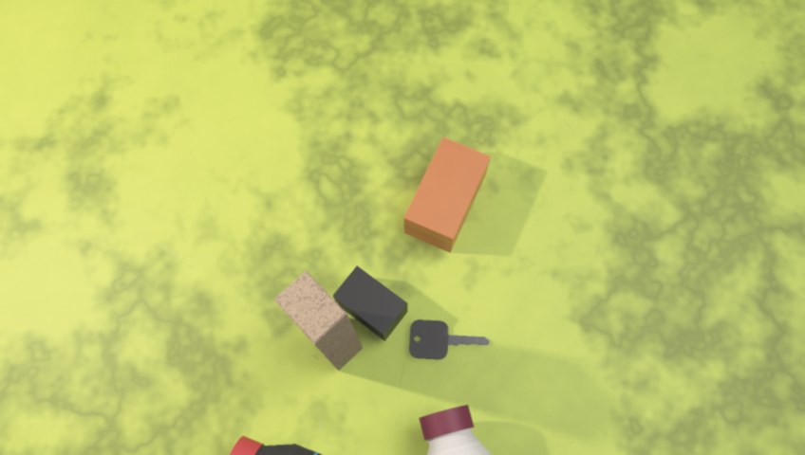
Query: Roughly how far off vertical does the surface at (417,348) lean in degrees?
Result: Around 90 deg
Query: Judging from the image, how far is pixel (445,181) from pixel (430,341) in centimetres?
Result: Around 10.3 cm
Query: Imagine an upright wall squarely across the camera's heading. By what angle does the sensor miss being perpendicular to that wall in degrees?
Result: Around 18 deg
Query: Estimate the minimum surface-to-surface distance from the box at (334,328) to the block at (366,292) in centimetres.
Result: Around 0.7 cm
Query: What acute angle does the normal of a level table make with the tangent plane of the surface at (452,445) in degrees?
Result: Around 62 deg
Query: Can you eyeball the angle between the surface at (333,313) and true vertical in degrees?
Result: Around 90 deg
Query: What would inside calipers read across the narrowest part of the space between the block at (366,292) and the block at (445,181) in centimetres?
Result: Around 4.2 cm
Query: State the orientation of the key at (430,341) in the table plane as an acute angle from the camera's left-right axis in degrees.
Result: Around 3 deg
